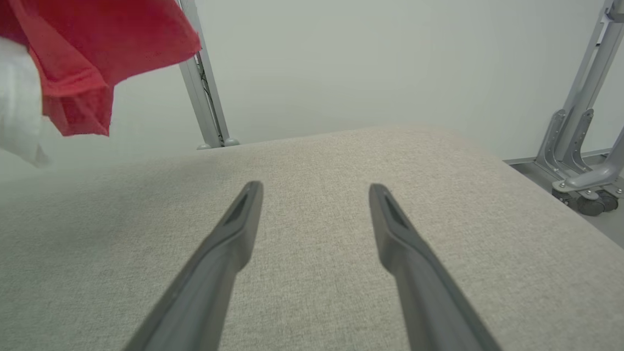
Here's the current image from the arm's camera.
What distance is the point at (425, 28) from the camera at (centimetres)? 60.3 centimetres
Find the distance between the point at (291, 110) and the camera. In centimetres, please. 68.3 centimetres
how far is it the point at (290, 40) to the point at (425, 28)
In centimetres, please. 31.1 centimetres
